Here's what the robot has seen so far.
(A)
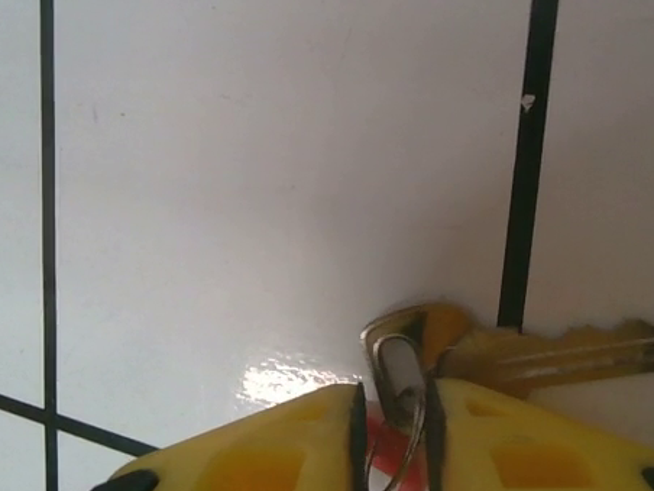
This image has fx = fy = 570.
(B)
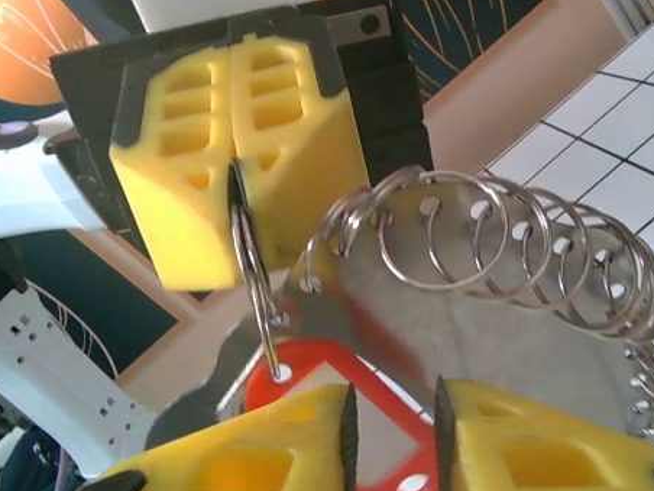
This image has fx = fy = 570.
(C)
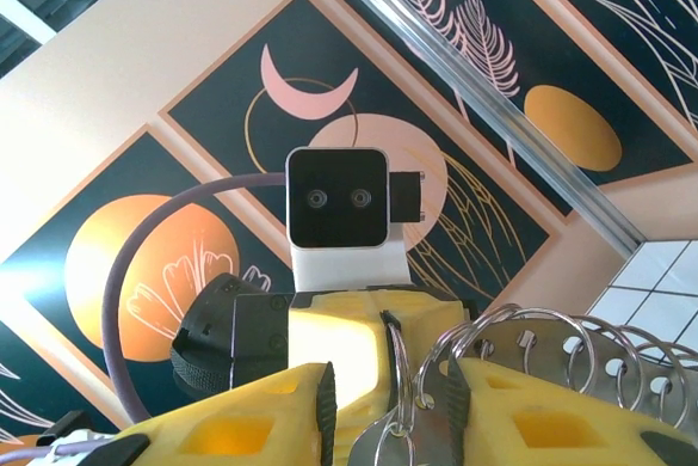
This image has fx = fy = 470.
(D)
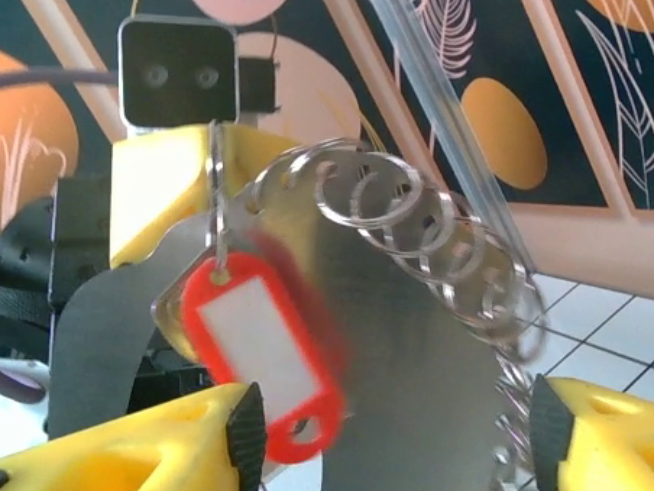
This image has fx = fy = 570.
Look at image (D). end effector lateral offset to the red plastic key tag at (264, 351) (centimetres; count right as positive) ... -2.8
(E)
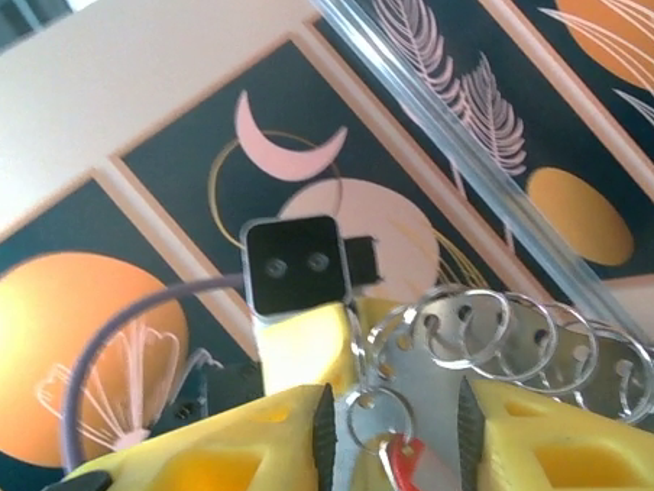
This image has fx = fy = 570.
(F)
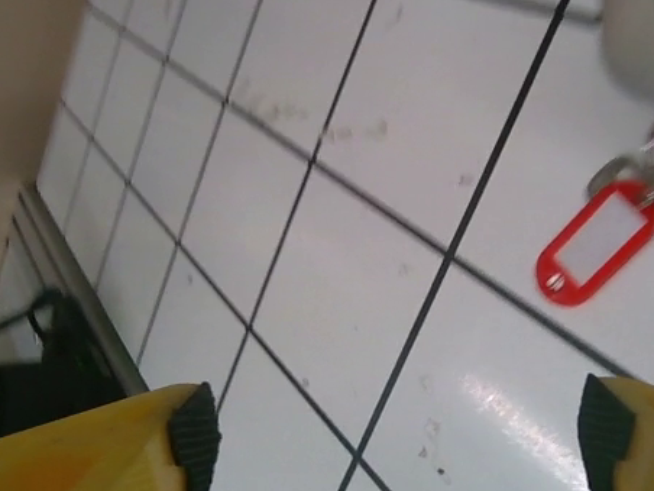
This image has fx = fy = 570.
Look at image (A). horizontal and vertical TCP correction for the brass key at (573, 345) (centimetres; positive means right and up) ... [+2.7, +1.3]
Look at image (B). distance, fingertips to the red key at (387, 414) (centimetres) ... 1.9
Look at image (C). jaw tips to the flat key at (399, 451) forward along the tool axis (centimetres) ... 1.1
